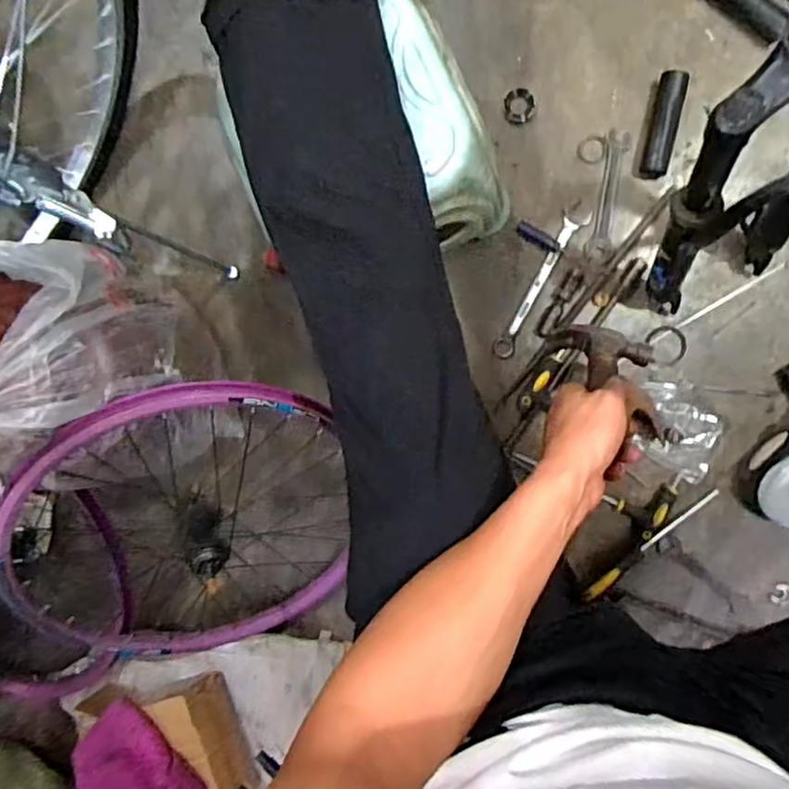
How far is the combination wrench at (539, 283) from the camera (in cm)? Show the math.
Opposite edges: (578, 214), (497, 357)
Actual size parallel to the image plane ≈ 20.7 cm
Apparent size = √((578 - 497)² + (357 - 214)²) = 164 px
Focal length ≈ 660 px
Distance from the camera = focal length × actual size / apparent size = 660 × 20.7 / 164 = 83.3 cm
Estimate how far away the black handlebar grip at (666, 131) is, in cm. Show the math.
Opposite edges: (676, 69), (649, 180)
Actual size parallel to the image plane ≈ 13.7 cm
Apparent size = √((676 - 649)² + (180 - 69)²) = 114 px
Distance from the camera = focal length × actual size / apparent size = 660 × 13.7 / 114 = 79.3 cm
